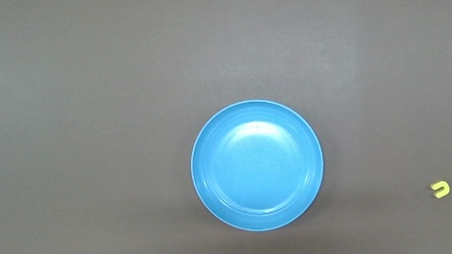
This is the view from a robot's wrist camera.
Operator: At which pixel can you see the blue plate, and how far away, in inches?
Robot: (256,164), 22.3 inches
